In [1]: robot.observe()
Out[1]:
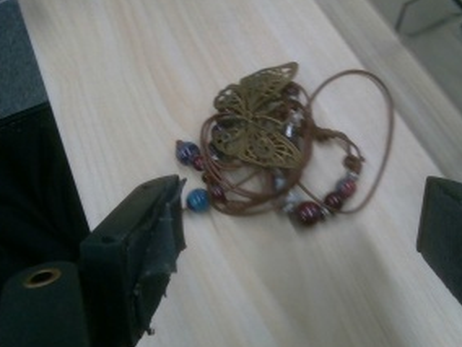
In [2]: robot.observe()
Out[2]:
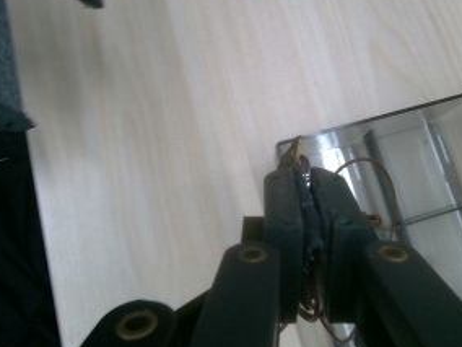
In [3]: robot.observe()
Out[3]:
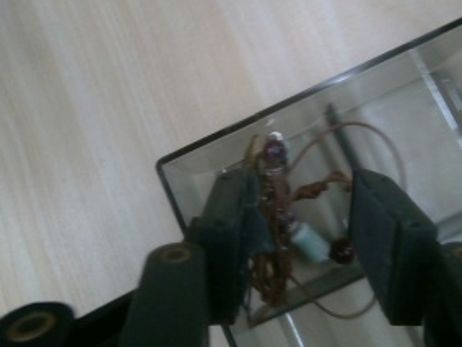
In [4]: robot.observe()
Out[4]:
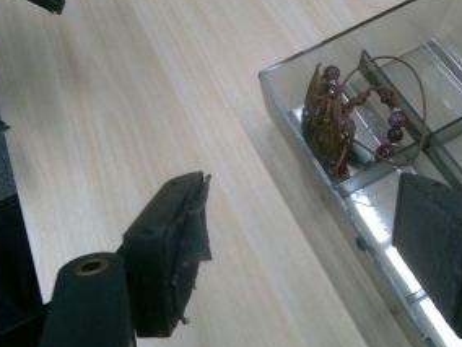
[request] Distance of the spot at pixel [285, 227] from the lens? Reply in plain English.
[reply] About 183mm.
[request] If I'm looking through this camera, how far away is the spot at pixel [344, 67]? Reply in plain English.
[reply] Somewhere near 187mm.
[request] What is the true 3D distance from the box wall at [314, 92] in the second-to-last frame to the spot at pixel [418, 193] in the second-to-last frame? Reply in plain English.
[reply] They're about 69mm apart.
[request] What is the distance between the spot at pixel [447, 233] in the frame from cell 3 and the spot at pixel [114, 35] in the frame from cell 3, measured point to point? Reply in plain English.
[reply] Around 168mm, point to point.
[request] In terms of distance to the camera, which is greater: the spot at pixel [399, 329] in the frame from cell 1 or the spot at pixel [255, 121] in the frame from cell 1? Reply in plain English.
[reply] Looks like the spot at pixel [255, 121] in the frame from cell 1.
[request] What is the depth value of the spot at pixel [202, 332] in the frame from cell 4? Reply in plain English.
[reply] Depth: 173mm.
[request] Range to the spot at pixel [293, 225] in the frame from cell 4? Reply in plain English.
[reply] Estimated at 182mm.
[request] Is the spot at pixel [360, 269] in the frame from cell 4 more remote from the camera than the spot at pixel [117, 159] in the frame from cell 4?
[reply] No
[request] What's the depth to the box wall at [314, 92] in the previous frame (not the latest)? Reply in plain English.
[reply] About 104mm from the camera.
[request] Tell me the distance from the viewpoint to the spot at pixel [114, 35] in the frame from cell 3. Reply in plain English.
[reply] The spot at pixel [114, 35] in the frame from cell 3 sits about 167mm away.
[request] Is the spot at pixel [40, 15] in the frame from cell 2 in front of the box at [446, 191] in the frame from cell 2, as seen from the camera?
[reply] No
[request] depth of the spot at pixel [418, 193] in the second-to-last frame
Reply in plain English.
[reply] 137mm, roughly.
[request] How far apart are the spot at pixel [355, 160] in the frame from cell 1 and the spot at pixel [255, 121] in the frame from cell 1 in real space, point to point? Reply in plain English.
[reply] Estimated: 43mm.
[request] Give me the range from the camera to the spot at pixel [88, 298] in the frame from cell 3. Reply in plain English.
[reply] About 161mm from the camera.
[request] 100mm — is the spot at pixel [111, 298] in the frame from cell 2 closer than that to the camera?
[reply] No
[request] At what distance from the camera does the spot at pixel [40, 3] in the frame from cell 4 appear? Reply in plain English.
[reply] About 216mm from the camera.
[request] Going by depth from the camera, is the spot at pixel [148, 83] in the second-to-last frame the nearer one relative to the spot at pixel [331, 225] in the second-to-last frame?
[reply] No
